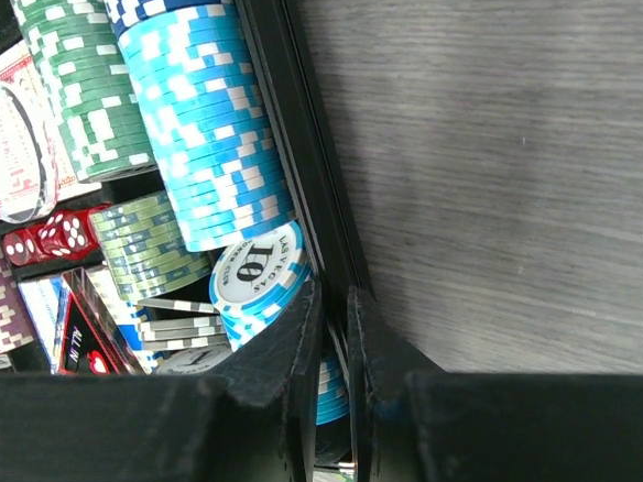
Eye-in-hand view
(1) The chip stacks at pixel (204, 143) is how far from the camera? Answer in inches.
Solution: 5.5 inches
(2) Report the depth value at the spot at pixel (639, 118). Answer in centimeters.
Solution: 12.2 centimeters
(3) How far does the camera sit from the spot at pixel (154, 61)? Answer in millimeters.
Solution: 138 millimeters
